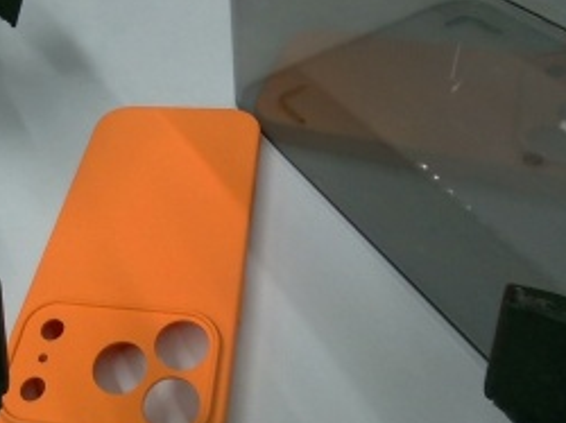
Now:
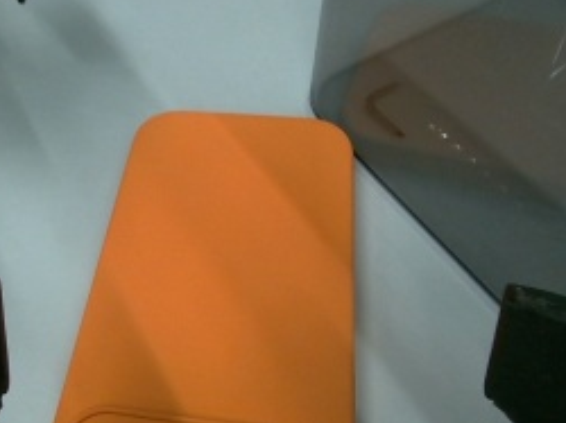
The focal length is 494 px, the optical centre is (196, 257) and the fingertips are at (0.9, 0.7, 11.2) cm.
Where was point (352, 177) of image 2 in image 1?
[258, 150]
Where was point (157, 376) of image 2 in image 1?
[95, 279]
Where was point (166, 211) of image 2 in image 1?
[114, 175]
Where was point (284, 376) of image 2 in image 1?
[188, 277]
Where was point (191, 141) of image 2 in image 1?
[137, 126]
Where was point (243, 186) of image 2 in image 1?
[174, 157]
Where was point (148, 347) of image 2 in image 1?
[91, 261]
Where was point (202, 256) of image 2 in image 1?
[138, 205]
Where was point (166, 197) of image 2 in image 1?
[115, 166]
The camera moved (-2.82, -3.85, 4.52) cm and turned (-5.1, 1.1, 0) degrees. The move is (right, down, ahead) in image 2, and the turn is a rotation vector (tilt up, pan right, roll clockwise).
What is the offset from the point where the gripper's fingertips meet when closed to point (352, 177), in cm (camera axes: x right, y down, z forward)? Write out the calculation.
Same point in image 1: (258, 150)
Lens distortion: small
Corrected for the turn = (258, 150) rotated by (5.1, -1.1, 0) degrees = (250, 103)
Disparity in x = 250 - 352 = -102 px
Pixels from centre = 250 - 196 = 54 px
Depth = (focal length × move right - pixels from centre × move ahead) / disparity = (494 × (-2.82) - 54 × 4.52) / (-102) = (-1393.08 - 244.08) / (-102) = -1637.16 / (-102) = 16.1 cm
Right of the camera = (x - centre x) × depth / focal length = (352 - 196) × 16.1 / 494 = 5.1 cm
Down from the camera = (y - centre y) × depth / focal length = (177 - 257) × 16.1 / 494 = -2.6 cm
Offset = (right, down, depth) - fingertips = (5.1, -2.6, 16.1) - (0.9, 0.7, 11.2) = (4.2, -3.3, 4.9) cm
Is that point where the fingertips would close? no
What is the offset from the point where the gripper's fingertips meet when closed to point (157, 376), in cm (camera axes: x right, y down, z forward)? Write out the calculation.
Same point in image 1: (95, 279)
Lens distortion: small
Corrected for the turn = (95, 279) rotated by (5.1, -1.1, 0) degrees = (85, 235)
Disparity in y = 235 - 376 = -141 px
Pixels from centre = 235 - 257 = -22 px
Depth = (focal length × move down - pixels from centre × move ahead) / disparity = (494 × (-3.85) - (-22) × 4.52) / (-141) = (-1901.9 - (-99.44)) / (-141) = -1802.46 / (-141) = 12.8 cm
Right of the camera = (x - centre x) × depth / focal length = (157 - 196) × 12.8 / 494 = -1.0 cm
Down from the camera = (y - centre y) × depth / focal length = (376 - 257) × 12.8 / 494 = 3.1 cm
Offset = (right, down, depth) - fingertips = (-1.0, 3.1, 12.8) - (0.9, 0.7, 11.2) = (-1.9, 2.4, 1.6) cm
Is that point where the fingertips would close? no
